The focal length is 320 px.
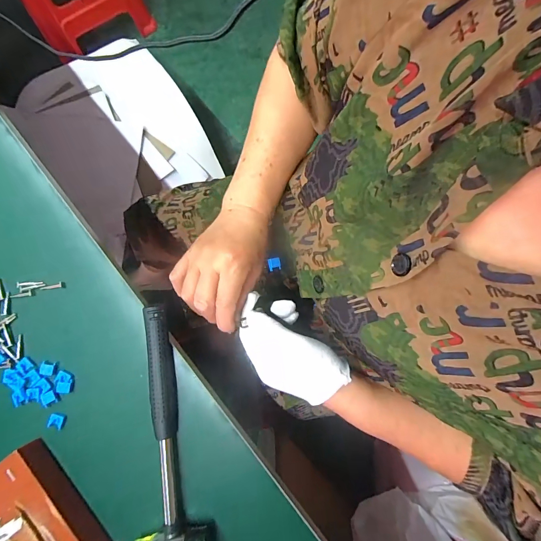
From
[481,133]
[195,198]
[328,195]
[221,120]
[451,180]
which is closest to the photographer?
[481,133]

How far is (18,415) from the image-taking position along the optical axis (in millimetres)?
327

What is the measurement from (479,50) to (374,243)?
0.129 metres

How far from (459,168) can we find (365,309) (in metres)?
0.135

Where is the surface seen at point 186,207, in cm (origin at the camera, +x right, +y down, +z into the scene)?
(-15.3, -11.6, 58.2)

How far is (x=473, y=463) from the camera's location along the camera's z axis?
308mm

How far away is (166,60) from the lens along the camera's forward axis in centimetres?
127.5

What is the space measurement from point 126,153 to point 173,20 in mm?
817

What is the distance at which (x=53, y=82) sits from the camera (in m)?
0.879

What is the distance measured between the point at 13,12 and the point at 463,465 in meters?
1.871

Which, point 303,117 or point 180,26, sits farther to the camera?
point 180,26

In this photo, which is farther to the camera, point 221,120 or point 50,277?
point 221,120

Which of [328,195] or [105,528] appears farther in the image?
[105,528]

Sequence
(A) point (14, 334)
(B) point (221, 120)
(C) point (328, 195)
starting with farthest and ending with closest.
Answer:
(B) point (221, 120) > (A) point (14, 334) > (C) point (328, 195)

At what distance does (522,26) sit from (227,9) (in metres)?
1.543

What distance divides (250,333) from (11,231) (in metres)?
0.297

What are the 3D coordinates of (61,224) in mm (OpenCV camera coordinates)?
(-238, -53, 362)

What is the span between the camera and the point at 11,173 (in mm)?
370

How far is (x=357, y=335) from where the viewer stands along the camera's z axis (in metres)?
0.288

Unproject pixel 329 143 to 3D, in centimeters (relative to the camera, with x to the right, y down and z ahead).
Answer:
(4.9, -10.7, 26.8)

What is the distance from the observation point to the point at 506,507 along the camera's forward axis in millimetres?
280

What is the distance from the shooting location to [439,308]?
21.6 cm

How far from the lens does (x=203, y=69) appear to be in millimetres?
1256
